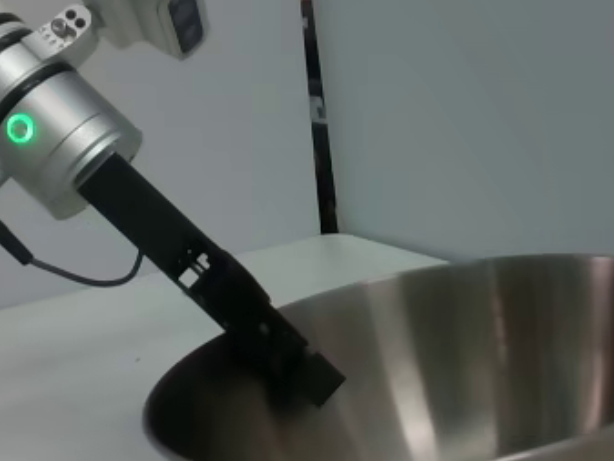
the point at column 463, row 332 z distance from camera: 52.6 centimeters
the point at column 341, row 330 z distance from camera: 53.3 centimeters
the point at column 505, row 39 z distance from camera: 78.1 centimeters
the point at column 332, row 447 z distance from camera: 50.6 centimeters
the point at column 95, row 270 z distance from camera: 93.5 centimeters
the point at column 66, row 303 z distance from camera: 89.9 centimeters
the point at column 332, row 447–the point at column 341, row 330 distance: 5.8 centimeters
